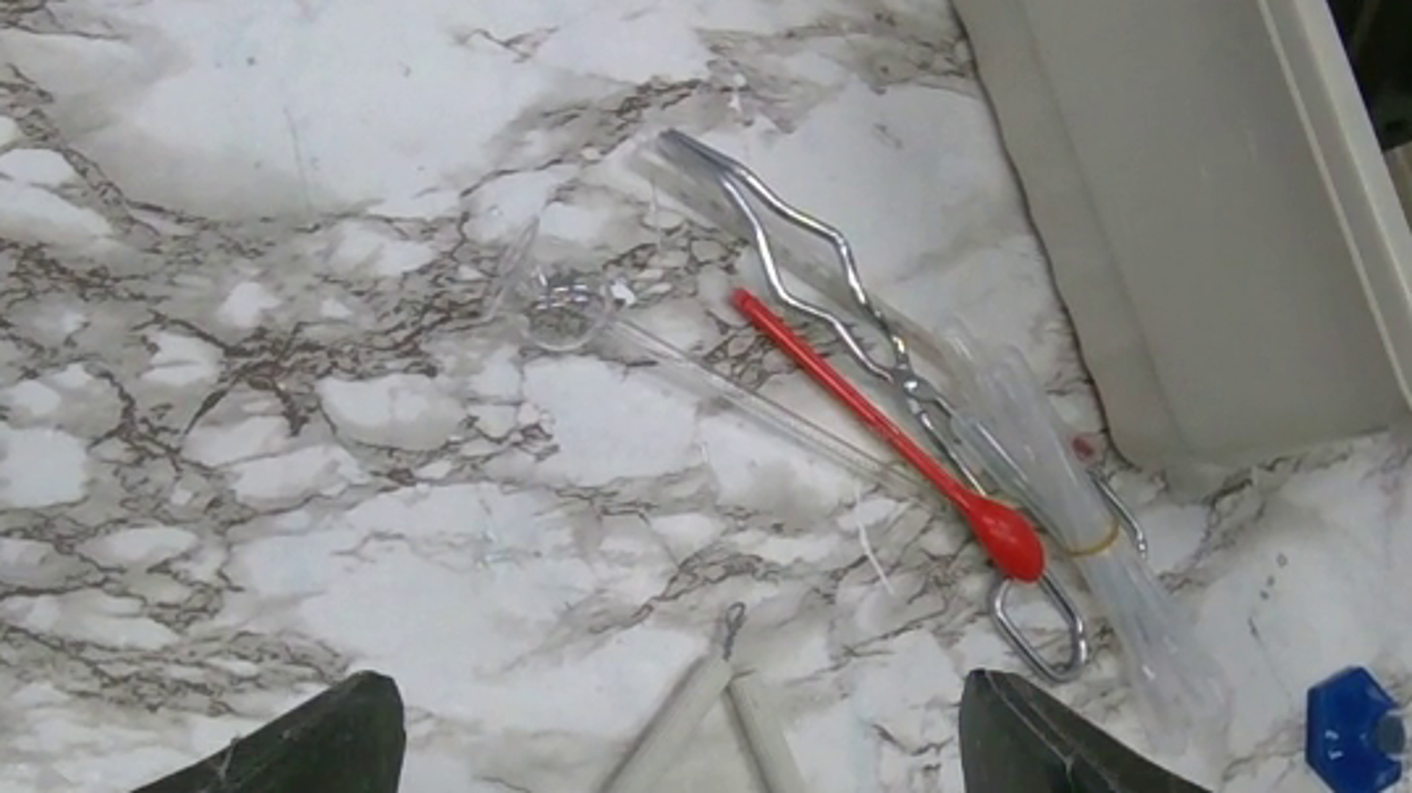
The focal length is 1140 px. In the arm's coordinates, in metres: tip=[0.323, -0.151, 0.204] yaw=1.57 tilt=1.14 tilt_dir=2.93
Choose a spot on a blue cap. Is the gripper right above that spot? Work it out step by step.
Blue cap: at (1353, 739)
Going straight down, the gripper lands at: (431, 757)
Offset right in the picture ~ 0.368 m
Offset up in the picture ~ 0.010 m
Picture right, in the arm's axes = (cos(yaw), sin(yaw)) = (cos(1.57), sin(1.57)) = (0.001, 1.000)
Picture up, in the arm's axes = (-sin(yaw), cos(yaw)) = (-1.000, 0.001)
Move = offset right * picture right + offset up * picture up = 0.368 * (0.001, 1.000) + 0.010 * (-1.000, 0.001) = (-0.010, 0.368) m
Goal = tip + move = (0.323, -0.151) + (-0.010, 0.368) = (0.313, 0.217) m
Length of the move = sqrt((-0.010)**2 + 0.368**2) = 0.368 m
Lined up (within 0.02 m)? 0.368 >= 0.02, so no
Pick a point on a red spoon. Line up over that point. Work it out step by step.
Red spoon: at (1004, 529)
Going straight down, the gripper lands at: (431, 757)
Offset right in the picture ~ 0.187 m
Offset up in the picture ~ 0.079 m
Picture right, in the arm's axes = (cos(yaw), sin(yaw)) = (cos(1.57), sin(1.57)) = (0.001, 1.000)
Picture up, in the arm's axes = (-sin(yaw), cos(yaw)) = (-1.000, 0.001)
Move = offset right * picture right + offset up * picture up = 0.187 * (0.001, 1.000) + 0.079 * (-1.000, 0.001) = (-0.079, 0.187) m
Goal = tip + move = (0.323, -0.151) + (-0.079, 0.187) = (0.244, 0.036) m
Length of the move = sqrt((-0.079)**2 + 0.187**2) = 0.203 m
Lined up already (within 0.02 m)? 0.203 >= 0.02, so no
